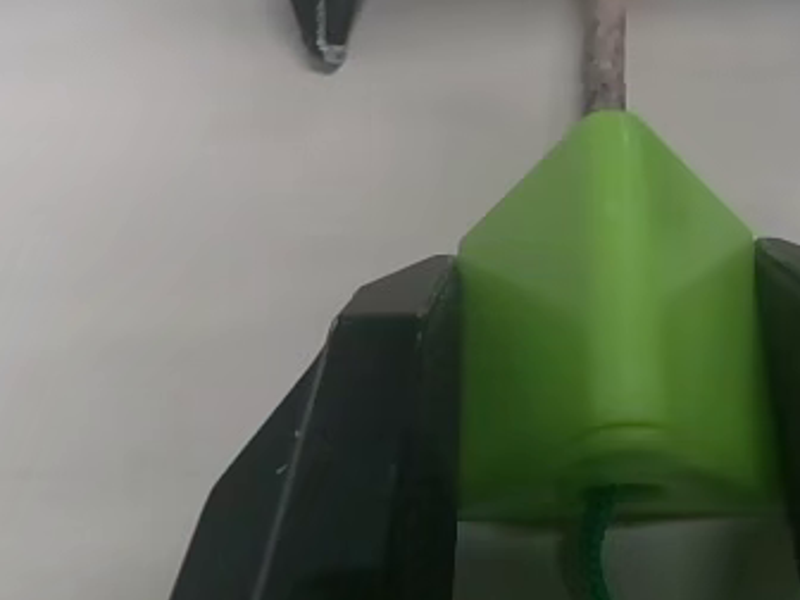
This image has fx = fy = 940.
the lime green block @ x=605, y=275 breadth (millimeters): 27
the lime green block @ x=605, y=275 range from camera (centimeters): 7.8
